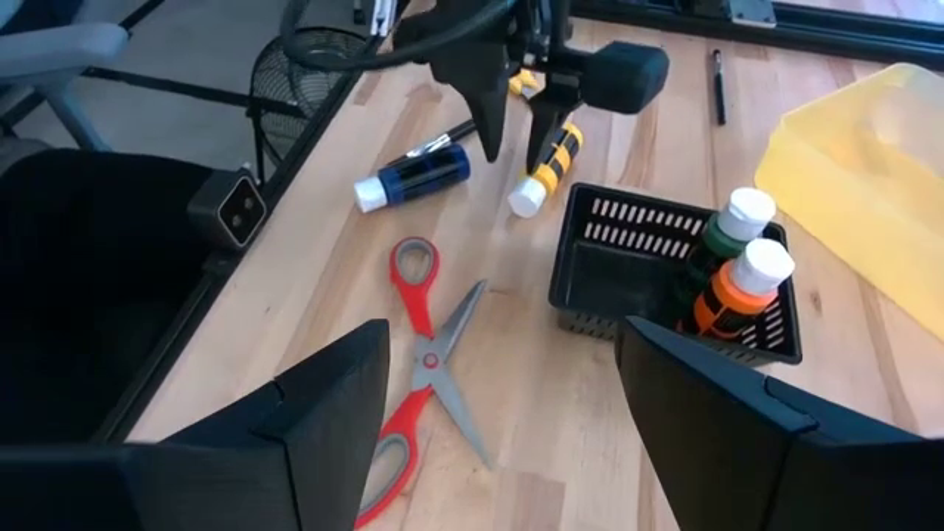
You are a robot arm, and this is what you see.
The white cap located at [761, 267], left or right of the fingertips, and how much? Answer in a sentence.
The lateral offset of the white cap located at [761, 267] from the gripper fingertips is 15.1 centimetres right.
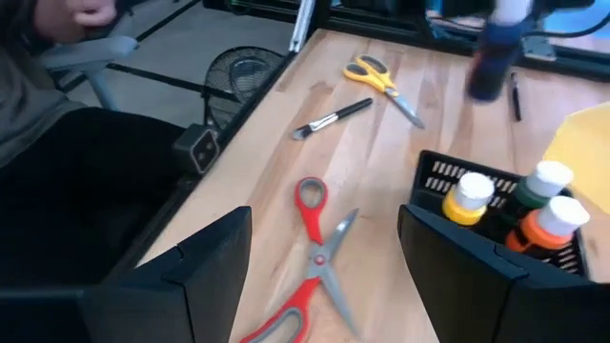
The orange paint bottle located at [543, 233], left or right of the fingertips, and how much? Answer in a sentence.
The lateral offset of the orange paint bottle located at [543, 233] from the gripper fingertips is 19.0 centimetres right.
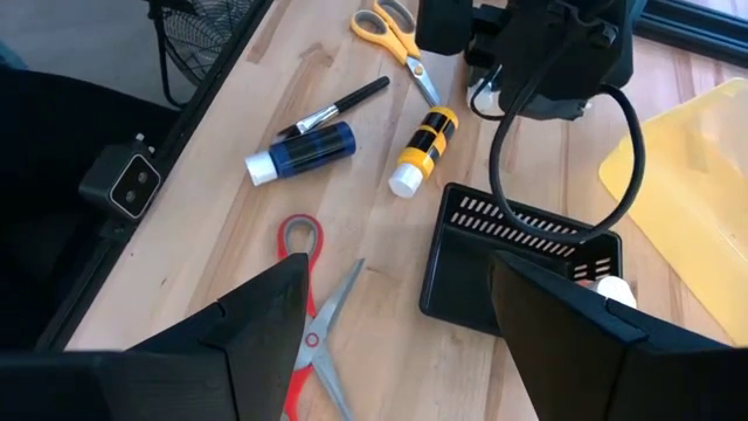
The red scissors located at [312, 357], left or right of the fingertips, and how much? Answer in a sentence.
The lateral offset of the red scissors located at [312, 357] from the gripper fingertips is 5.6 centimetres left.
